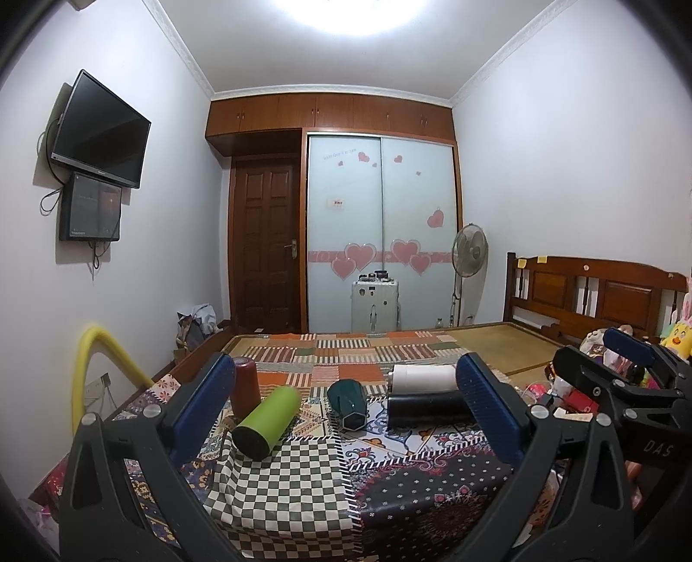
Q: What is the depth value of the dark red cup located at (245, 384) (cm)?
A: 40.9 cm
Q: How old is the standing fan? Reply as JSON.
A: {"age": null, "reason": "can't tell from the photo"}
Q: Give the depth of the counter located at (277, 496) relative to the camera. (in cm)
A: 24.7 cm
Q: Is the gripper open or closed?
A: It's open.
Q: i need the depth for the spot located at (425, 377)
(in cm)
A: 47.1 cm
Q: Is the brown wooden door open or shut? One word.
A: Shut
